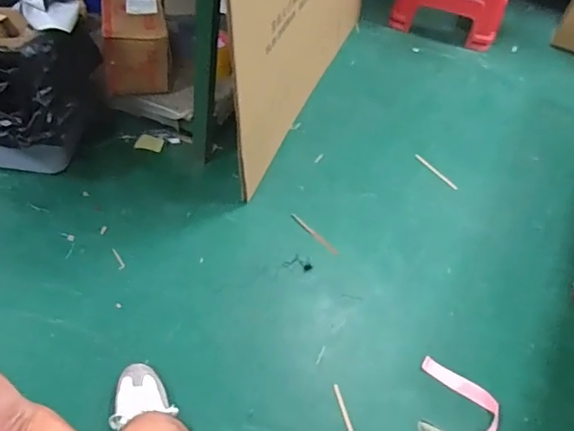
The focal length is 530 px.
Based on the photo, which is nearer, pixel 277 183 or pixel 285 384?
pixel 285 384

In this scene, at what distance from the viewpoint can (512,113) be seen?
5.621ft

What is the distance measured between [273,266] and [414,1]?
120.2 cm

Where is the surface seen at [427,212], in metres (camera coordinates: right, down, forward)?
(0.357, -0.008, 1.423)

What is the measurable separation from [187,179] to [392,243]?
21.19 inches

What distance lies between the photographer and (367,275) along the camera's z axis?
4.085ft

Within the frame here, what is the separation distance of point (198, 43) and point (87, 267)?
1.822ft

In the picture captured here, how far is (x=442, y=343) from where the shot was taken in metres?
1.173

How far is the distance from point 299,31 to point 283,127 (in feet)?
0.833

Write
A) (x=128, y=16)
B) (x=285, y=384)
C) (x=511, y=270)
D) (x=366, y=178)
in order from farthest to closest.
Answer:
(x=366, y=178)
(x=511, y=270)
(x=128, y=16)
(x=285, y=384)

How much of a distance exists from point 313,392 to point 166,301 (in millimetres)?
356

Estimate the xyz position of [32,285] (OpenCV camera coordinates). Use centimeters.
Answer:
(-54.8, 15.1, 108.7)

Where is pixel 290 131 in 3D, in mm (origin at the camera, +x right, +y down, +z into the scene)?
(7, -243, 1530)

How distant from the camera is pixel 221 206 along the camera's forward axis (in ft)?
4.293

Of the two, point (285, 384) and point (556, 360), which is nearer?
point (285, 384)

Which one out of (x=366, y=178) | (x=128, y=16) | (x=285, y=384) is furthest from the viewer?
(x=366, y=178)

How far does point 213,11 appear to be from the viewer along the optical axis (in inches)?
42.81

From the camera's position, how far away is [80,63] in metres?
1.144

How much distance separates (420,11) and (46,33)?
4.489 ft

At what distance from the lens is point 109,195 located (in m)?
1.290

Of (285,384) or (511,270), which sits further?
(511,270)

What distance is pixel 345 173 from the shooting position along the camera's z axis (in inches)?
58.10

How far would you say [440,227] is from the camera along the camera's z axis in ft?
4.581
